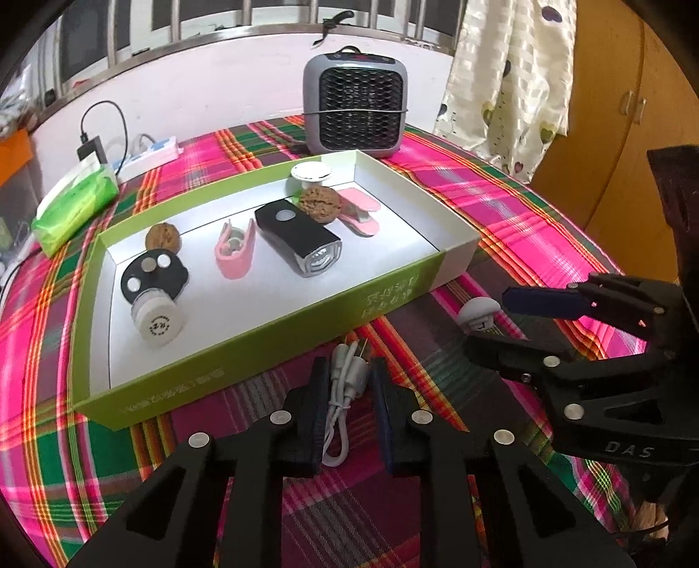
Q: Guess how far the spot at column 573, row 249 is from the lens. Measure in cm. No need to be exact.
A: In camera coordinates, the spot at column 573, row 249 has a depth of 22 cm.
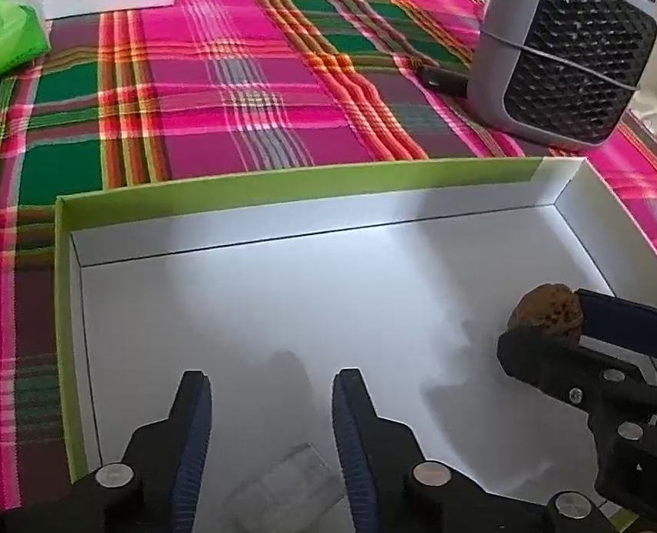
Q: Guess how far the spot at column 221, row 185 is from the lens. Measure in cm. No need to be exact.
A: In camera coordinates, the spot at column 221, row 185 has a depth of 15 cm.
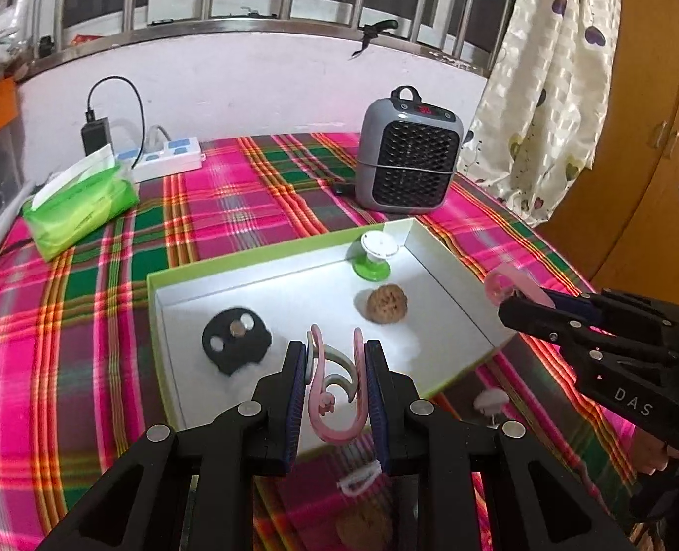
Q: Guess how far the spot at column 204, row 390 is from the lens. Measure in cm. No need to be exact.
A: In camera coordinates, the spot at column 204, row 390 has a depth of 17 cm.
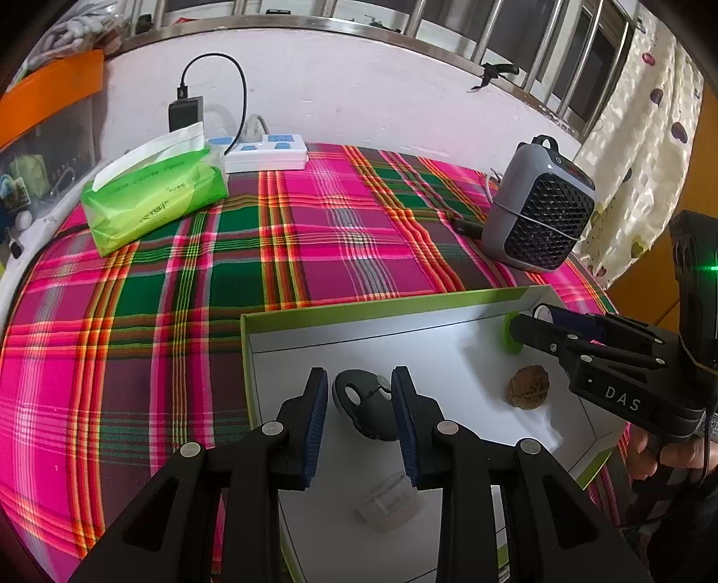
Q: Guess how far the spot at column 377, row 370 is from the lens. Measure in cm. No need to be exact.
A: In camera coordinates, the spot at column 377, row 370 has a depth of 15 cm.
